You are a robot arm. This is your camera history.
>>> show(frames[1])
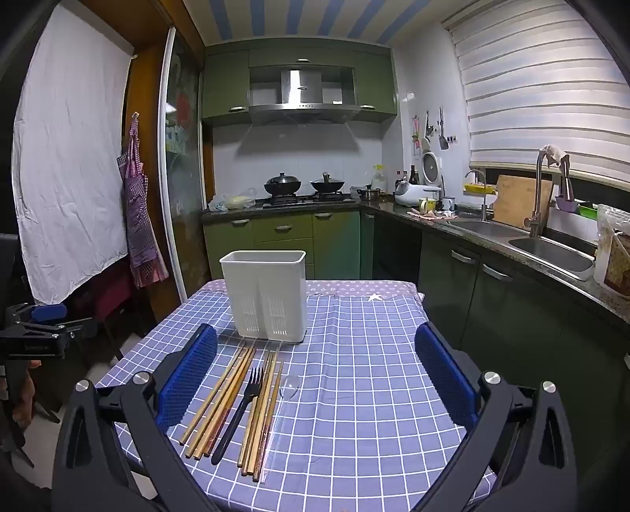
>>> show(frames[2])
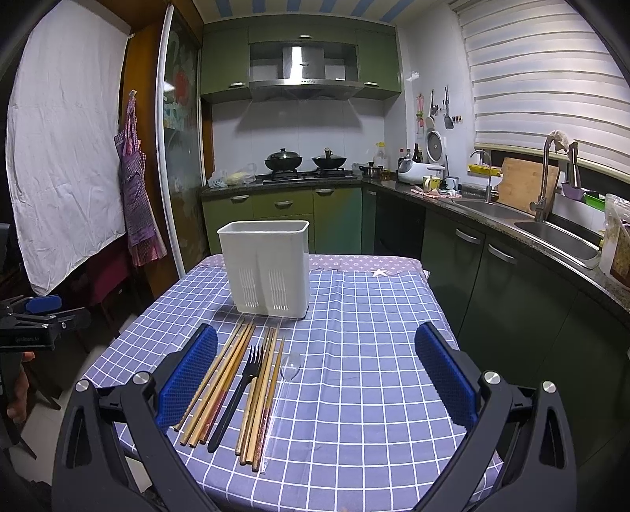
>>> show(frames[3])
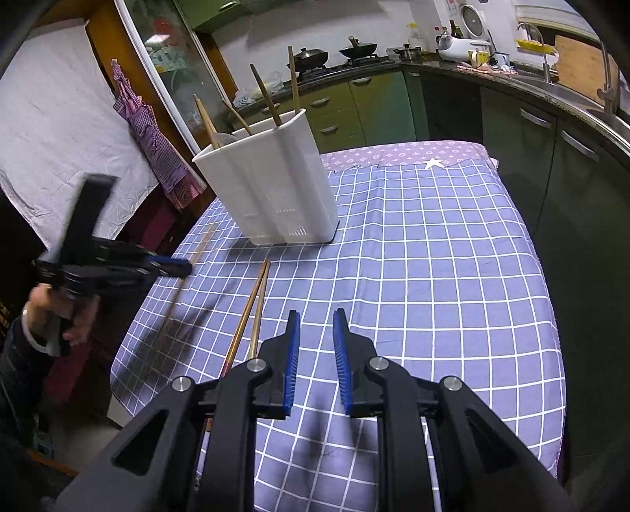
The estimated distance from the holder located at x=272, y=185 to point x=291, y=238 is 0.09 m.
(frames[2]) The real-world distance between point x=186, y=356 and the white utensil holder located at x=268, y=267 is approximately 0.30 m.
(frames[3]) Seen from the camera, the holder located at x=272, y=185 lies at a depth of 0.25 m.
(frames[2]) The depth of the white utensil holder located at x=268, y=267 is 0.38 m.
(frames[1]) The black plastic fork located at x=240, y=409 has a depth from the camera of 0.27 m.
